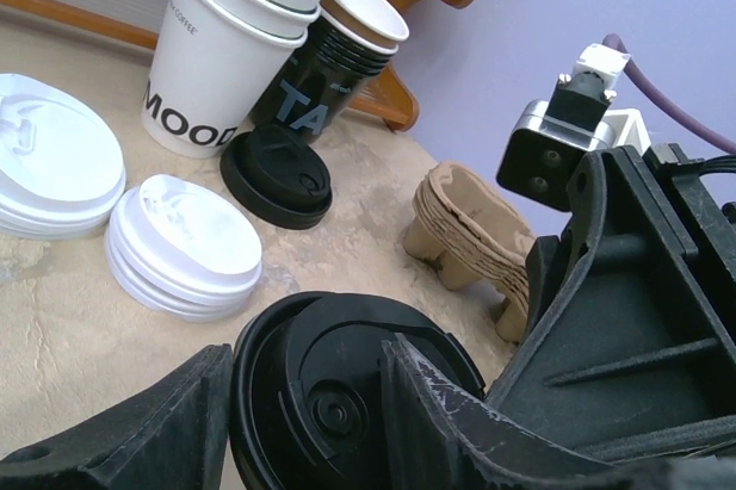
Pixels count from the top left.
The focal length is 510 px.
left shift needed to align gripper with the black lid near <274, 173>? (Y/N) Y
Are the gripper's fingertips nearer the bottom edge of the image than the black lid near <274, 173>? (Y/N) Y.
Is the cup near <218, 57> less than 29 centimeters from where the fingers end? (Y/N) Y
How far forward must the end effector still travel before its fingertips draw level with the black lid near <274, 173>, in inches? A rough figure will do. Around 8 inches forward.
